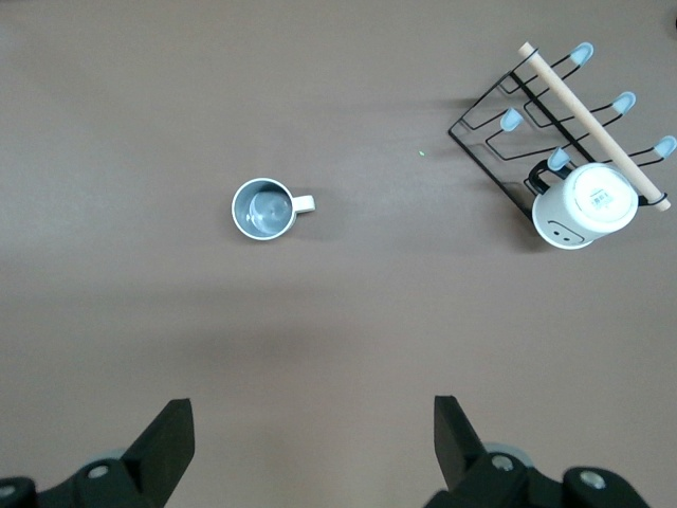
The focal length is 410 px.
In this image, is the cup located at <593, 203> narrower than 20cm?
yes
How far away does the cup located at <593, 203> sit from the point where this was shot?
474mm
